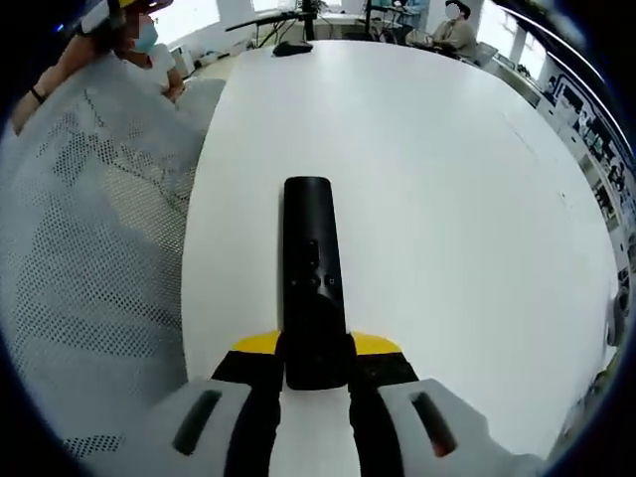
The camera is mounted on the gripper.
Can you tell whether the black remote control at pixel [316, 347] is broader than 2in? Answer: no
